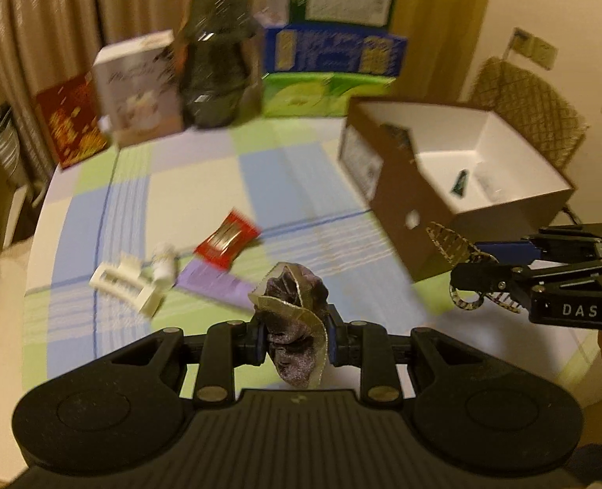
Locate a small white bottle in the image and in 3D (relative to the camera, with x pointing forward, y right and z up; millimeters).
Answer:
[165,260], at (292, -146, -18)

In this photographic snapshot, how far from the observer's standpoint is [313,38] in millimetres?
413

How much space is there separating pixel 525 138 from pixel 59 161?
843 millimetres

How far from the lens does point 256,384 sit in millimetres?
242

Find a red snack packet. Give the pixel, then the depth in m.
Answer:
[226, 241], 0.316 m

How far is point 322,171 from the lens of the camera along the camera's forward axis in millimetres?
438

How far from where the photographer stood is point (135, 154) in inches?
17.08

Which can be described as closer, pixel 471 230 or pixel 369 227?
pixel 471 230

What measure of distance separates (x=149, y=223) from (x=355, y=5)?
0.48m

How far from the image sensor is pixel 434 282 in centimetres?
32.7

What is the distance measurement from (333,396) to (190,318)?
25.0 cm

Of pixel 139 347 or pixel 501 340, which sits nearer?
pixel 139 347

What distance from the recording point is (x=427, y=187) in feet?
0.87

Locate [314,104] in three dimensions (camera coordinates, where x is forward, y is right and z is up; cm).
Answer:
(51.5, 2.5, 26.7)

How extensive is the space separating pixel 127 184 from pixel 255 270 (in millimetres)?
257

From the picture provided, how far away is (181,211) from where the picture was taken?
1.194ft

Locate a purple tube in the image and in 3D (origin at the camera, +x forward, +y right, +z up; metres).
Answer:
[214, 284], at (0.283, -0.086, -0.040)

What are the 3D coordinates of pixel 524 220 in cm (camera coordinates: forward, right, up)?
(30.8, 29.9, 3.1)

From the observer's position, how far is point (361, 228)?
1.228 ft

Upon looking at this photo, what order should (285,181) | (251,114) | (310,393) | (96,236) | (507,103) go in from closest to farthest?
(310,393)
(96,236)
(285,181)
(251,114)
(507,103)

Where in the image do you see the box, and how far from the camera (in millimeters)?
[406, 194], 301 millimeters
